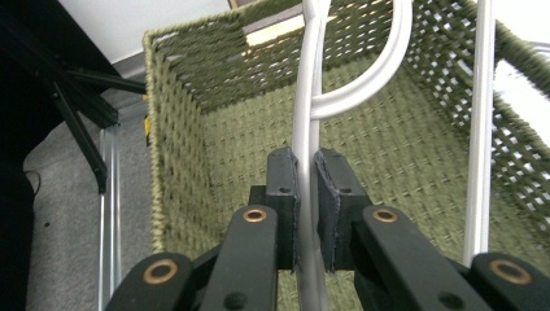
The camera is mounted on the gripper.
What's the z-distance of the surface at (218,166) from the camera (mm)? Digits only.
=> 310
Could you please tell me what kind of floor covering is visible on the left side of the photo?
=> Grey carpet
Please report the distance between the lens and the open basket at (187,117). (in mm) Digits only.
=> 289
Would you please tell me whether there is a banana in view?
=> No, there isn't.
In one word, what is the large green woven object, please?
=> Basket
